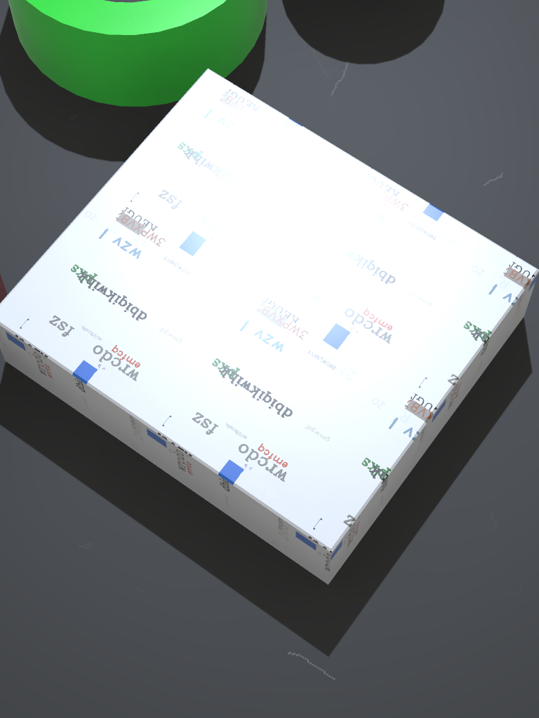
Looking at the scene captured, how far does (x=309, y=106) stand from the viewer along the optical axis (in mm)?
628

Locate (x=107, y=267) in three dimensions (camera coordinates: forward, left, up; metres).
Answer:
(0.555, 0.057, 0.032)

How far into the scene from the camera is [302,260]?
556 mm

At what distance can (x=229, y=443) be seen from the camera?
1.731ft

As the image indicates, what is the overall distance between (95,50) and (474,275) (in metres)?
0.169

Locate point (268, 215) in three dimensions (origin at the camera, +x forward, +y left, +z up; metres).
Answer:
(0.563, 0.000, 0.052)

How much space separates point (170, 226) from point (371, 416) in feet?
0.334

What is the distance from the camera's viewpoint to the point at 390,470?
0.524m

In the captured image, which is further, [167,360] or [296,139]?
[296,139]

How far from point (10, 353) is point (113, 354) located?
1.91 inches

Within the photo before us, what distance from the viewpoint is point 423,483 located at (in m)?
0.563

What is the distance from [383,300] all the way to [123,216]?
9.8cm

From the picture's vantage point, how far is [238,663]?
53.6 centimetres

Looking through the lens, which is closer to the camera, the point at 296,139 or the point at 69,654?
the point at 69,654

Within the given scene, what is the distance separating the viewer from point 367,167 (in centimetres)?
57.2

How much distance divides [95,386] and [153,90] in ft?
0.469

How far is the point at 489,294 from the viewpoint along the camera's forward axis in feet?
1.805

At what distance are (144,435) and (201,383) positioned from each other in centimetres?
2.8

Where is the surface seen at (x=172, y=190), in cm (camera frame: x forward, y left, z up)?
(56.8, 3.5, 6.1)

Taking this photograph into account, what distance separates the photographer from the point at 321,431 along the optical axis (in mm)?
529
